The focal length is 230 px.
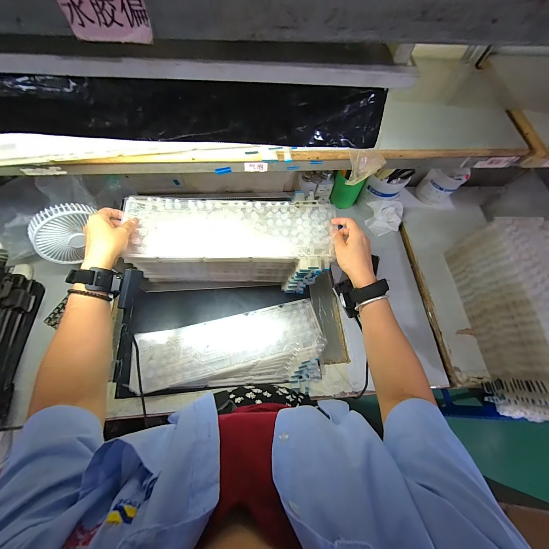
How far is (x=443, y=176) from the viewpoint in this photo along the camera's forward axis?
28.12 inches

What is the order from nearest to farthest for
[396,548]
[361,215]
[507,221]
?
[396,548] → [507,221] → [361,215]

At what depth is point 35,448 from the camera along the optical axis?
0.242 metres

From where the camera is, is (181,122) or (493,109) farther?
(493,109)

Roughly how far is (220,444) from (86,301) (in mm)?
277

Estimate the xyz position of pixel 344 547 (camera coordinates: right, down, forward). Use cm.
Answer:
(4.2, 16.4, 14.0)

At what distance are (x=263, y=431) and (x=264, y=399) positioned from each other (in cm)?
15.0

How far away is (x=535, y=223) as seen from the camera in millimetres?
581

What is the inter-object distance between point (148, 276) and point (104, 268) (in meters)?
0.213

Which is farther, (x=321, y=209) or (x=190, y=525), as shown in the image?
(x=321, y=209)

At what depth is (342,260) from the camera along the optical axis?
420mm

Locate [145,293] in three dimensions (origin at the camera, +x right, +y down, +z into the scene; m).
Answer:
(-0.349, 0.053, 0.634)

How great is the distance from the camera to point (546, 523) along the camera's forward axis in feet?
2.273

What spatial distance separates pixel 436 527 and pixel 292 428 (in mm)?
141

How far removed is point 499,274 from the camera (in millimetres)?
562

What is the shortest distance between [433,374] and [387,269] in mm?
293

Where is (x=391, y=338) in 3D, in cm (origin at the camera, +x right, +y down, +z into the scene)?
(18.2, 10.1, 36.7)

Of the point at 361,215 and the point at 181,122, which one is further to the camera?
the point at 361,215

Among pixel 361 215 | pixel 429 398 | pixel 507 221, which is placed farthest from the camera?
pixel 361 215

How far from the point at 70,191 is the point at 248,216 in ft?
1.479

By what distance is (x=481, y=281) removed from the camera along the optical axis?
0.608 meters

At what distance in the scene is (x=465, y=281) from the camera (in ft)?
2.148

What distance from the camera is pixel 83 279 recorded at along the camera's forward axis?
0.356 metres
